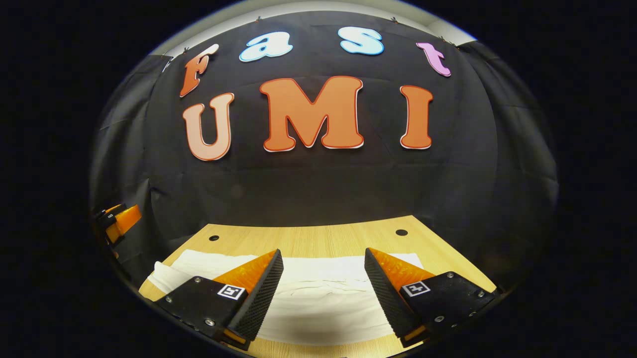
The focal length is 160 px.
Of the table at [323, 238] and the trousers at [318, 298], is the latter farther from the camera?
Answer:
no
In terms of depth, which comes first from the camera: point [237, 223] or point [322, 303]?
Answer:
point [322, 303]
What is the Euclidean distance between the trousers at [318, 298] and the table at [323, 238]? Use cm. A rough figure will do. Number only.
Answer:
32
